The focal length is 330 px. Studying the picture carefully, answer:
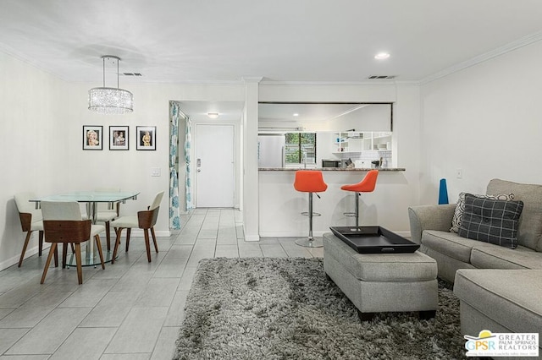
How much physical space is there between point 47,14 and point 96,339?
266 cm

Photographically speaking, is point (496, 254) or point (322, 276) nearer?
point (496, 254)

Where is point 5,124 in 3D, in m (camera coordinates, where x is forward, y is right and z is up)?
(3.66, -2.93, 0.61)

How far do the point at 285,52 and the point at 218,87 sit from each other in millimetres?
1722

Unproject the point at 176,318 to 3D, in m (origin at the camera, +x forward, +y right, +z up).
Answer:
(2.52, -0.72, -1.05)

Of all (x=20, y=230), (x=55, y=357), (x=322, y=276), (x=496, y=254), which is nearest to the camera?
(x=55, y=357)

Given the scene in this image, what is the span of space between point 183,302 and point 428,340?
188 centimetres

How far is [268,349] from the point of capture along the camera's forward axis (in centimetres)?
202

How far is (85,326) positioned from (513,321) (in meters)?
2.66

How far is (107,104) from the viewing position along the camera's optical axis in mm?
3990

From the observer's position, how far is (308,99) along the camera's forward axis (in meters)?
5.24

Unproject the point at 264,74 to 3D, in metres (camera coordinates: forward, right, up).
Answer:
(4.79, -0.09, 1.52)

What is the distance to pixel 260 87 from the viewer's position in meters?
5.16

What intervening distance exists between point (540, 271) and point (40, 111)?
5.42m

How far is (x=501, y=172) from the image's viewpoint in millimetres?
3688

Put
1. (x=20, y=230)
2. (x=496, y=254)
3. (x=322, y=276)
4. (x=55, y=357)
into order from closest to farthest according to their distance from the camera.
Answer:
(x=55, y=357)
(x=496, y=254)
(x=322, y=276)
(x=20, y=230)

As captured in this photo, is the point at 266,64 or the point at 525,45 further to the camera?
the point at 266,64

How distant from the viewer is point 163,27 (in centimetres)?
311

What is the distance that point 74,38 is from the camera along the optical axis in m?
3.36

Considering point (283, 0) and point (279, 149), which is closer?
point (283, 0)

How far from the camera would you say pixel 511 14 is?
2.84 m

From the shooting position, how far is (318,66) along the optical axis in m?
4.37

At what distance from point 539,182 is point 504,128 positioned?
71 centimetres
